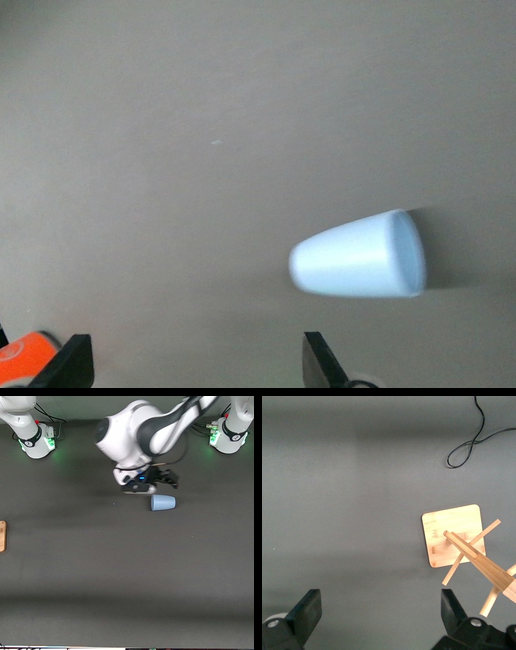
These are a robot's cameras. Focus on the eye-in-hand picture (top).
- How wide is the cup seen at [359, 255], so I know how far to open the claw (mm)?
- 70 mm.
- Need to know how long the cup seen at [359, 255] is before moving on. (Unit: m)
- 0.123 m.
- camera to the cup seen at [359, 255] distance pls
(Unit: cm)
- 31.1 cm.
